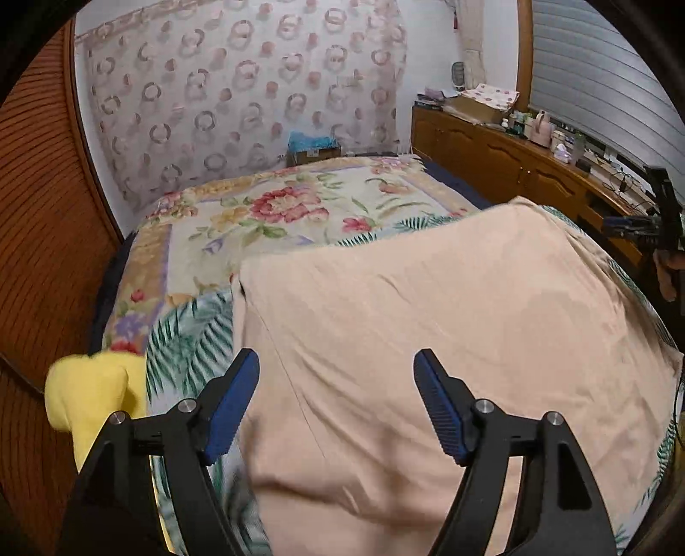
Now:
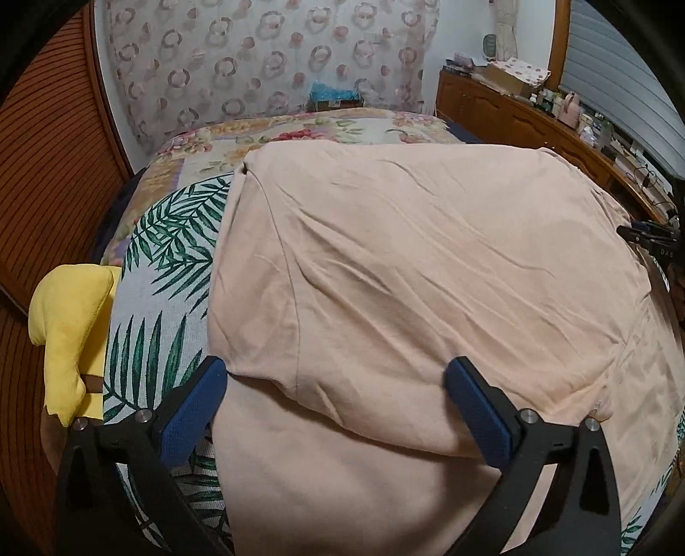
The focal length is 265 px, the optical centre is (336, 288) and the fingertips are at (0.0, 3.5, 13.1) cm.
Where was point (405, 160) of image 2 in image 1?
[388, 267]
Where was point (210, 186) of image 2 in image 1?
[213, 306]
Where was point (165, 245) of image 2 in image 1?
[183, 370]
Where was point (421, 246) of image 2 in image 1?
[403, 367]
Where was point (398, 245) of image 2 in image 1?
[385, 372]
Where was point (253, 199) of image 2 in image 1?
[258, 335]
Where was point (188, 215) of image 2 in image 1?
[197, 337]
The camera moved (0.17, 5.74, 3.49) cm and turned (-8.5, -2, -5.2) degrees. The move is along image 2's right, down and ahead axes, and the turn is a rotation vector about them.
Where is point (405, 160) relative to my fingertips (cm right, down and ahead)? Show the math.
Same point in image 1: (388, 267)
Lens distortion: too large to triangulate
Depth by eye: about 19.7 cm
Right of the camera: about 5.7 cm
Down from the camera: about -10.7 cm
Offset = (right, down, depth) - fingertips = (5.7, -10.7, 19.7) - (0.0, 3.5, 13.1) = (5.7, -14.2, 6.6) cm
Is that point where the fingertips would close? no
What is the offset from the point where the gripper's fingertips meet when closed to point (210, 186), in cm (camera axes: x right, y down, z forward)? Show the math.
Same point in image 1: (213, 306)
Lens distortion: too large to triangulate
Depth by eye: about 18.3 cm
Right of the camera: about -10.0 cm
Down from the camera: about -8.1 cm
Offset = (right, down, depth) - fingertips = (-10.0, -8.1, 18.3) - (0.0, 3.5, 13.1) = (-10.0, -11.6, 5.2) cm
Is that point where the fingertips would close? no
